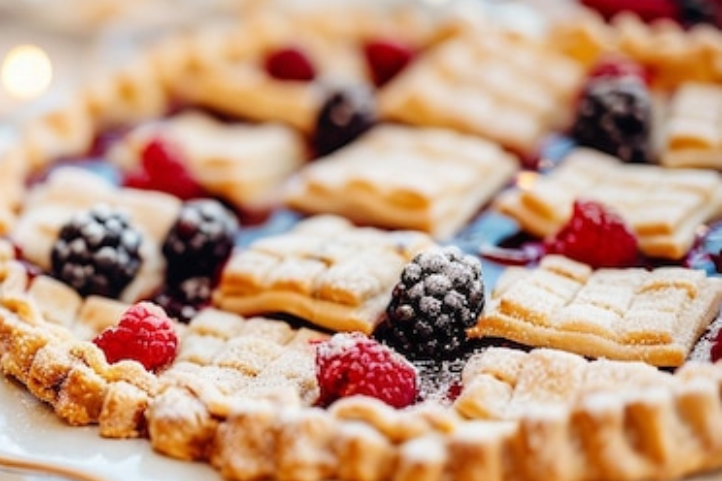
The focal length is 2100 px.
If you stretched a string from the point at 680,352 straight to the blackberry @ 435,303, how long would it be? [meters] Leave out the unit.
0.049
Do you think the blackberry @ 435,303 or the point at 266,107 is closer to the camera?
blackberry @ 435,303
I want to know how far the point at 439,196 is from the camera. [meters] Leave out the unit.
0.479
